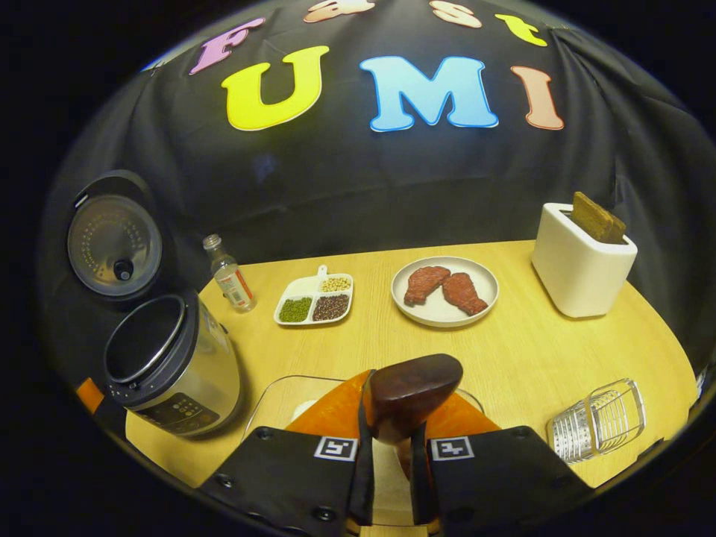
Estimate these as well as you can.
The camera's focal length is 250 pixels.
(1) Which of the two, the surface at 496,329 or the surface at 452,112, is further from the camera? Reply in plain English.
Solution: The surface at 452,112 is further.
(2) i need the depth for the surface at 509,189
Measure in cm. Reply in plain English.
Solution: It's 63.3 centimeters away.
(3) I want to know how far the surface at 412,96 is from the camera. Measure in cm. Reply in plain English.
Solution: Its depth is about 48.8 centimeters.
(4) the depth at the surface at 243,314 in cm? Reply in plain English.
Solution: I'd estimate 53.3 centimeters.
